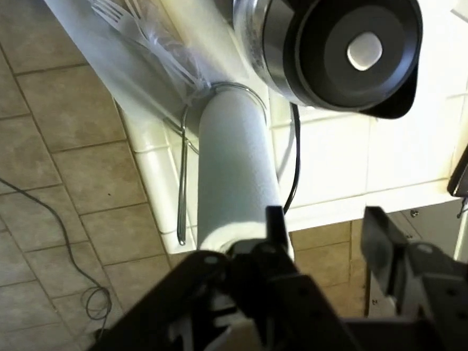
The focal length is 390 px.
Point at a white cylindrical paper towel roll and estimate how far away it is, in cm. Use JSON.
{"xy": [237, 172], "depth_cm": 36.7}
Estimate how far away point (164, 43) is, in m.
0.483
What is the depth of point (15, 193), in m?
1.556
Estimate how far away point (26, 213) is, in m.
1.609
